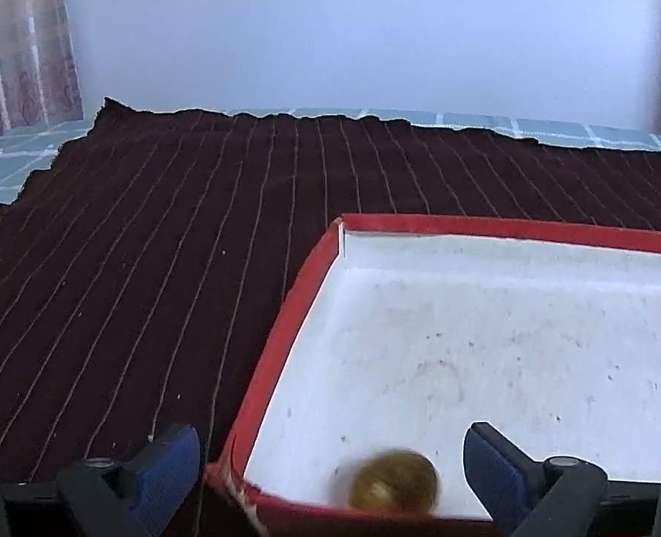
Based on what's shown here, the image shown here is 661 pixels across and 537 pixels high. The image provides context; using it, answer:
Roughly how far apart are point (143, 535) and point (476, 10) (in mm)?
875

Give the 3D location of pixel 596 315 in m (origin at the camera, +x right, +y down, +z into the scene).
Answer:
(0.141, 0.024, 0.272)

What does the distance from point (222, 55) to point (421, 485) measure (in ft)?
3.067

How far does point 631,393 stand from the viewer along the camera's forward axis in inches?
8.73

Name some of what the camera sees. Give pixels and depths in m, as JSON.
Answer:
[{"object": "blurred yellow-green fruit", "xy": [395, 479], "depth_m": 0.164}, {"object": "dark cloth", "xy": [77, 288], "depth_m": 0.319}, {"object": "shallow red-rimmed box", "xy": [298, 318], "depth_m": 0.245}]

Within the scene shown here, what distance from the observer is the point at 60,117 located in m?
1.096

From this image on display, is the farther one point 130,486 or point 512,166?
point 512,166

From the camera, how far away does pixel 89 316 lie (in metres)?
0.294

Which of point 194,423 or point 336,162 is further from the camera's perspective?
point 336,162

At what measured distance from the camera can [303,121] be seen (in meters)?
0.606

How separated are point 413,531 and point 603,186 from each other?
1.267 ft

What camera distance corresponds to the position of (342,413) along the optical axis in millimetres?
225

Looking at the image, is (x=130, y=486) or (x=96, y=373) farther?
(x=96, y=373)

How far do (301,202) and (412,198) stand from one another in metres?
0.082

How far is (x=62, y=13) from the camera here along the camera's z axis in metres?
0.986

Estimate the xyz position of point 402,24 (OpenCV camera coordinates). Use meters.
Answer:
(0.114, -0.392, 0.834)

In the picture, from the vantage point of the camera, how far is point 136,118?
66.7 cm

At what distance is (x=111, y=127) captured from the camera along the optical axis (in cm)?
63.8
